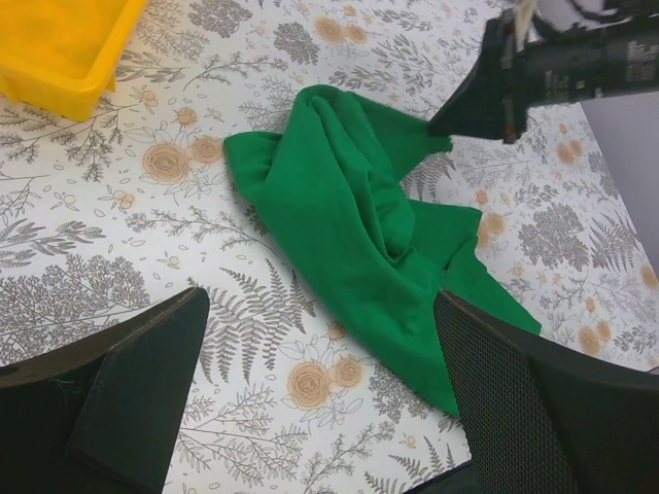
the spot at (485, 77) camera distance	35.9 cm
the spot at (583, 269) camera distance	57.4 cm
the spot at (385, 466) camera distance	36.2 cm
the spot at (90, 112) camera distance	33.6 cm
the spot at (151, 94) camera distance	37.9 cm
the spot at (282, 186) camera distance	34.9 cm
